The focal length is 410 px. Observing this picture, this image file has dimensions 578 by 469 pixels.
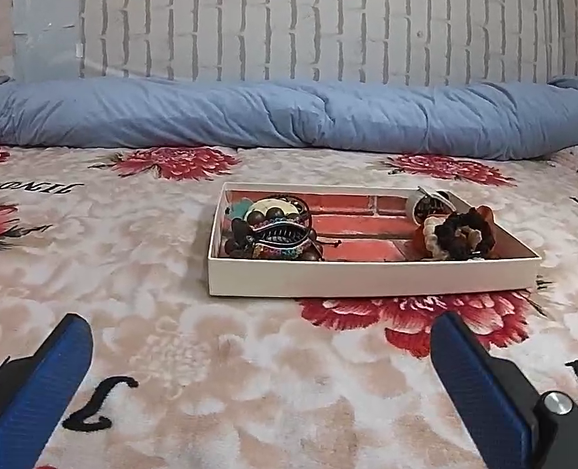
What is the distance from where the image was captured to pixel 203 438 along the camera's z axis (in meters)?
0.21

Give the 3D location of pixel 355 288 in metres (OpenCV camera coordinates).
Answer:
(0.057, 0.047, 0.352)

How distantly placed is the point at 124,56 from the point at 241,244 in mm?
1161

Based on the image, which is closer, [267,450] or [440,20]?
[267,450]

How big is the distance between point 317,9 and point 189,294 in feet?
3.90

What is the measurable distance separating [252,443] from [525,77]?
164.0 centimetres

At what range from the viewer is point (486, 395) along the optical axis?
0.08 m

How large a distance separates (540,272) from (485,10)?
126.9 cm

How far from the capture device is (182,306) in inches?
12.92

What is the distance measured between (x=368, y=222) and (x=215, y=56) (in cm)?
98.0

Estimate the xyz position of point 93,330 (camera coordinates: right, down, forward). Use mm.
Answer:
(-146, 76, 282)

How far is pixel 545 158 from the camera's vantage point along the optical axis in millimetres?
1004

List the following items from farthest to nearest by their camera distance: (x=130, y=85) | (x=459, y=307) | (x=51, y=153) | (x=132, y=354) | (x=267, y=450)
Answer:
(x=130, y=85) → (x=51, y=153) → (x=459, y=307) → (x=132, y=354) → (x=267, y=450)

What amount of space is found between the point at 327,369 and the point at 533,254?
26.3 centimetres

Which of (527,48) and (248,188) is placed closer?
(248,188)

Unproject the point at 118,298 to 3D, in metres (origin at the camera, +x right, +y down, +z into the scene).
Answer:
(-0.143, 0.056, 0.326)

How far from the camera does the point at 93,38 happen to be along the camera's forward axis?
3.891ft

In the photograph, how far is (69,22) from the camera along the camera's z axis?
3.742 ft

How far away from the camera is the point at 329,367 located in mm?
273

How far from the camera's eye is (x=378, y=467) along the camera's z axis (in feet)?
0.63

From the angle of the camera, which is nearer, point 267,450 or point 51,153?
point 267,450

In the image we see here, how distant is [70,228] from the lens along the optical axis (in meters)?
0.45

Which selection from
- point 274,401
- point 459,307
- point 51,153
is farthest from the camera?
point 51,153
